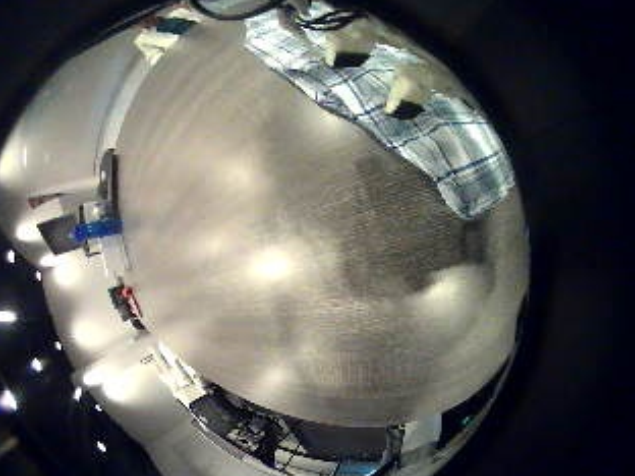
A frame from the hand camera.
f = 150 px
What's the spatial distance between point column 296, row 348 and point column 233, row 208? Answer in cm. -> ~16.7 centimetres
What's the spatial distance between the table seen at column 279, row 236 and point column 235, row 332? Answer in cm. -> ~15.3 centimetres
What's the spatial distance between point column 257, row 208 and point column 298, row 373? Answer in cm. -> ~19.6 centimetres
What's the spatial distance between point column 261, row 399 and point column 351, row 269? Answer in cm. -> ~29.7 centimetres
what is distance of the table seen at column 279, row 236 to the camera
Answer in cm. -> ~13.0 centimetres
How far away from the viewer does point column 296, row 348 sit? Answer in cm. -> ~14.0 centimetres
